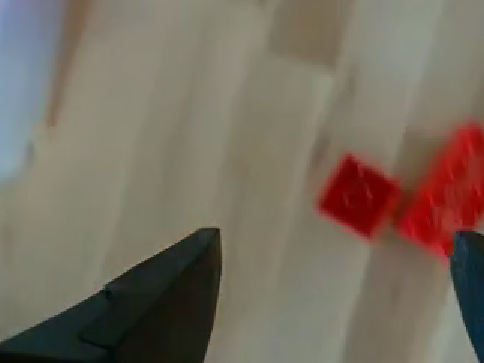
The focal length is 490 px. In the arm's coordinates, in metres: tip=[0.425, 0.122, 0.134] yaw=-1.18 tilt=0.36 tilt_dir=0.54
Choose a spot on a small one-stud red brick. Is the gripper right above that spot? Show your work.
Small one-stud red brick: at (360, 195)
Spot straight below the gripper: (339, 212)
Offset right in the picture ≈ 0.010 m
Offset up in the picture ≈ 0.008 m
Picture right, in the arm's axes = (cos(yaw), sin(yaw)) = (cos(-1.18), sin(-1.18)) = (0.381, -0.925)
Picture up, in the arm's axes = (-sin(yaw), cos(yaw)) = (0.925, 0.381)
Move = offset right × picture right + offset up × picture up = 0.010 × (0.381, -0.925) + 0.008 × (0.925, 0.381) = (0.011, -0.006) m
Goal = tip + move = (0.425, 0.122) + (0.011, -0.006) = (0.436, 0.116) m
Length of the move = √(0.011² + (-0.006)²) = 0.013 m
Lined up (within 0.02 m)? 0.013 < 0.02, so yes
